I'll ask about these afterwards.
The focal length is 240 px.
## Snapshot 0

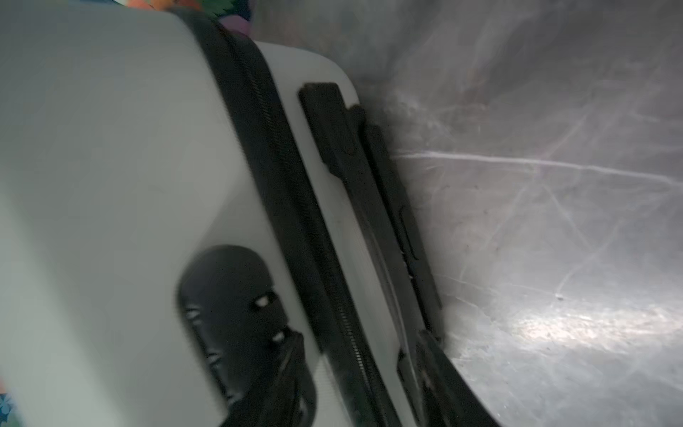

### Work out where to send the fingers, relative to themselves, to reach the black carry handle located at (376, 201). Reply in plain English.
You'd move 1.5 centimeters right, 2.4 centimeters up and 7.2 centimeters forward.

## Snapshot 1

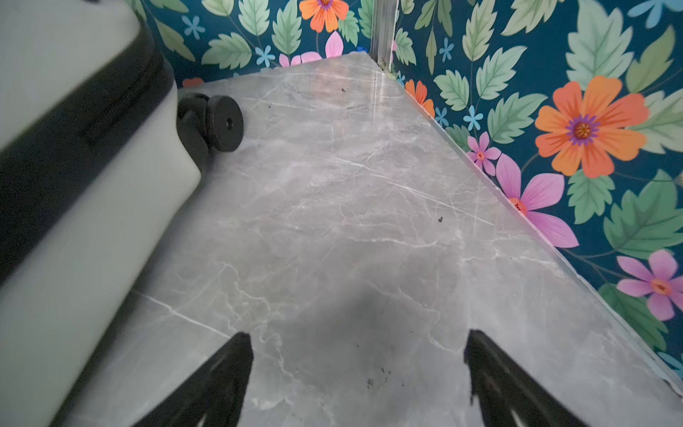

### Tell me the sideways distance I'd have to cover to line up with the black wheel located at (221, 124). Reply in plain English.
Looks like 14.6 centimeters left.

